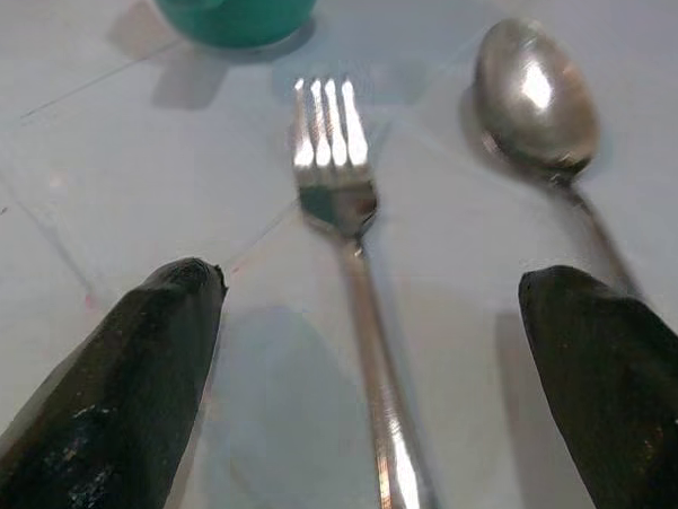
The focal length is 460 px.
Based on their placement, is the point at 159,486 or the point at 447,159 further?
the point at 447,159

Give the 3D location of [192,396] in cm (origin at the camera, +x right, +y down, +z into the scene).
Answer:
(-2.8, 2.7, 8.5)

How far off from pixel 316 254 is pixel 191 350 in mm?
42

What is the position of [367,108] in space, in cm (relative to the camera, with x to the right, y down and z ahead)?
(0.9, -4.8, 15.1)

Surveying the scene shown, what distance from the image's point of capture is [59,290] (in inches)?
4.21

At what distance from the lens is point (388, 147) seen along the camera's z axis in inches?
5.50

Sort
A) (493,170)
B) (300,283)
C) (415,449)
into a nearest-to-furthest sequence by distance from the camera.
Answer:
(415,449) < (300,283) < (493,170)

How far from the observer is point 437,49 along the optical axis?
0.18 meters

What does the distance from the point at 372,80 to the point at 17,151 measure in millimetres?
117

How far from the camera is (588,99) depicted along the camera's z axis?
0.444 ft

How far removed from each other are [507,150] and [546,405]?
72 millimetres

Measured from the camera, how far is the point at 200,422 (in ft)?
0.30

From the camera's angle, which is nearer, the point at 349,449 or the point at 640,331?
the point at 640,331

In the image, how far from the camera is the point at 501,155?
5.27 inches

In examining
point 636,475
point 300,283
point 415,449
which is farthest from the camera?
point 300,283

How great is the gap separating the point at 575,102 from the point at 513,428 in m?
0.10

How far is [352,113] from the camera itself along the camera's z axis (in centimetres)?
14.9

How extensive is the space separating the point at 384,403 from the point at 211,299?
0.139ft

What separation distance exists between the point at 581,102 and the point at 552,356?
8.5 centimetres

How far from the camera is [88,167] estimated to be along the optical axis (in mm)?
135

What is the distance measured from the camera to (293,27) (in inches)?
7.19

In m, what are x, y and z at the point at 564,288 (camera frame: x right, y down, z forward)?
(0.042, 0.006, 0.084)

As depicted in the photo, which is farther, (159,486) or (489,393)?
(489,393)
